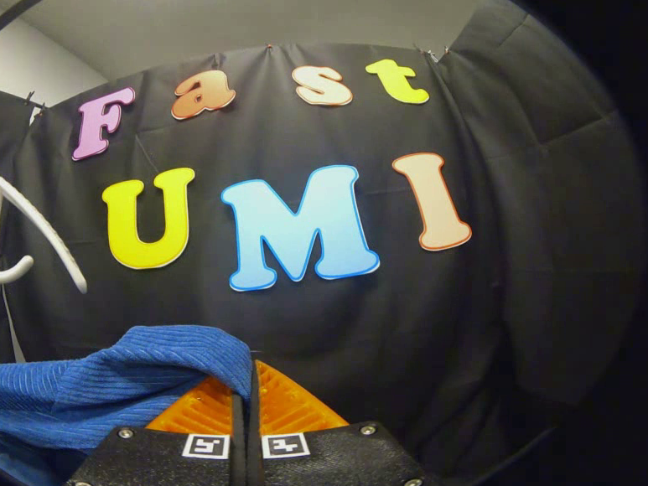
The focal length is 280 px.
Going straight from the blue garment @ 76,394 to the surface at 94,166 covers 0.942 metres.
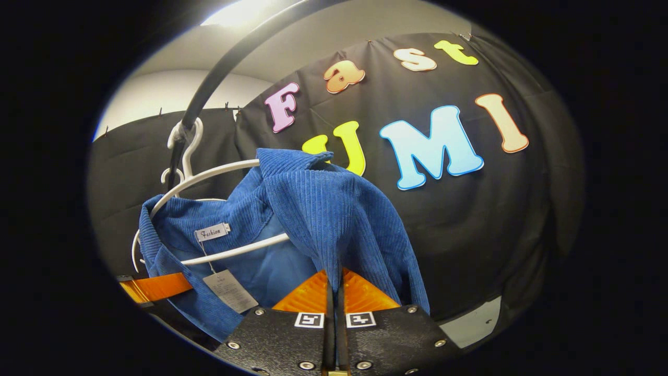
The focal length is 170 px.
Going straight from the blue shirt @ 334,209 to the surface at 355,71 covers 0.965 metres.
